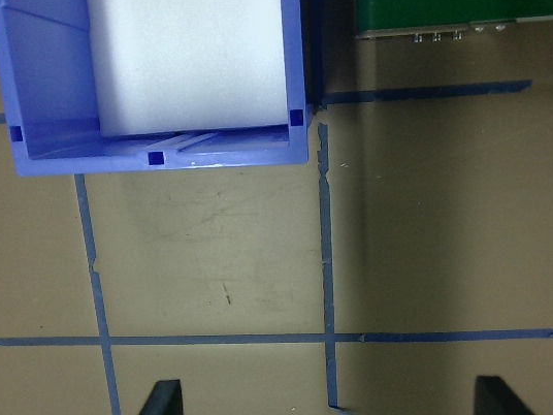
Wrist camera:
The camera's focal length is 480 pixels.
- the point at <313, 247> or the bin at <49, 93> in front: The bin at <49, 93>.
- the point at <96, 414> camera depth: 19.6 inches.
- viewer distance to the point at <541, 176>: 15.4 inches.
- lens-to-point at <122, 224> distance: 17.6 inches.
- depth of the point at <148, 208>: 17.4 inches.
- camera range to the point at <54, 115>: 13.4 inches.
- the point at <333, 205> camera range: 16.5 inches.
